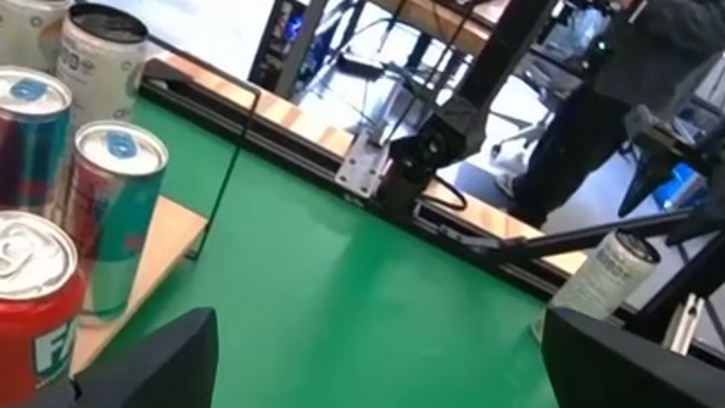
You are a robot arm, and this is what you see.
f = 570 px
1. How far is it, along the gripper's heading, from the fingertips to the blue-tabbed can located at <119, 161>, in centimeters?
Something like 22.1 centimeters.
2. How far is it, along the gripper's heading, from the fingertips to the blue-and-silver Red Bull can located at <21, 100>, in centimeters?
Something like 23.9 centimeters.
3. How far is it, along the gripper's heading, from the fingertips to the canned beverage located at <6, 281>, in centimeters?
Something like 12.8 centimeters.
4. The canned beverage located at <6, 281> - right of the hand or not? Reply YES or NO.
NO
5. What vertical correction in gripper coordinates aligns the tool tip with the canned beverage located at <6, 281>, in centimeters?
It's 4.8 centimeters down.
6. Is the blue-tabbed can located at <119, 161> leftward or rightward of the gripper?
Left.
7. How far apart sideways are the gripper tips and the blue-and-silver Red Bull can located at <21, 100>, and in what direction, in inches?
Should be 7.5 inches left.
